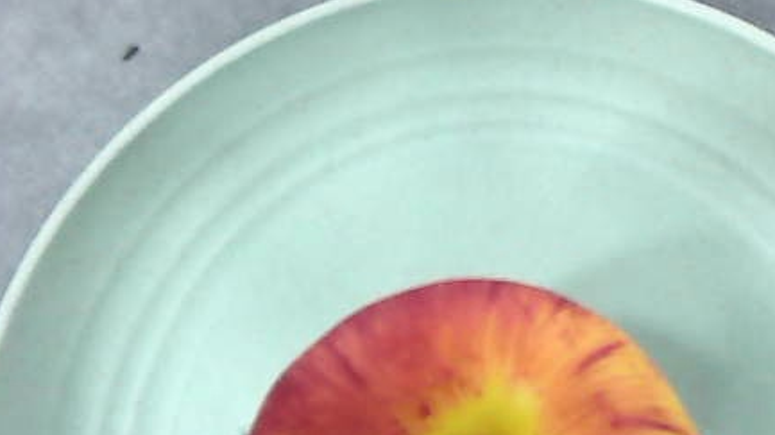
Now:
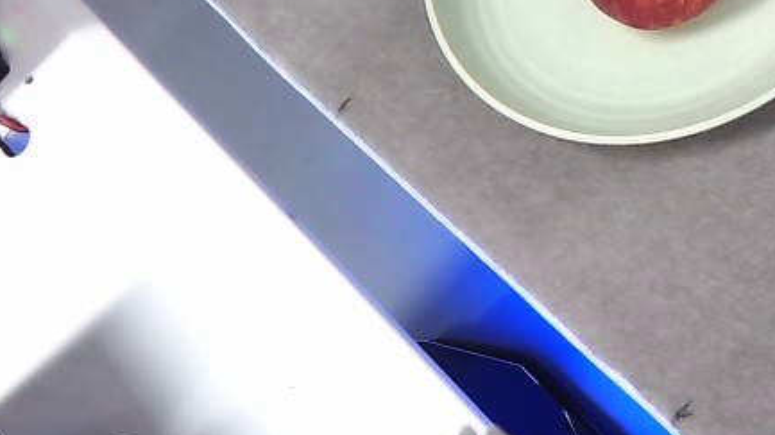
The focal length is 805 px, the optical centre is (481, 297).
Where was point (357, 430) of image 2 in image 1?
out of view
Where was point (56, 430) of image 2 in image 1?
out of view
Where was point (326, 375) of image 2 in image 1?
out of view
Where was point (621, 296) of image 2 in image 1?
out of view
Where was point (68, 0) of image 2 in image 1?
out of view
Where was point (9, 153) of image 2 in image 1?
out of view
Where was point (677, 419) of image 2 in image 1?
out of view
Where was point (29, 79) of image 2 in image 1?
out of view
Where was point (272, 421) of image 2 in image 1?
out of view
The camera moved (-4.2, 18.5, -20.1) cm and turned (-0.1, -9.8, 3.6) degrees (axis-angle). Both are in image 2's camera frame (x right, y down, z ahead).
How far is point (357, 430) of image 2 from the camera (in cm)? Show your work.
Match in image 1: out of view, so can't triangulate
Estimated depth ≈ 35.2 cm
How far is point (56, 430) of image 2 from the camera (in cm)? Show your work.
Match in image 1: out of view, so can't triangulate
Estimated depth ≈ 39.8 cm
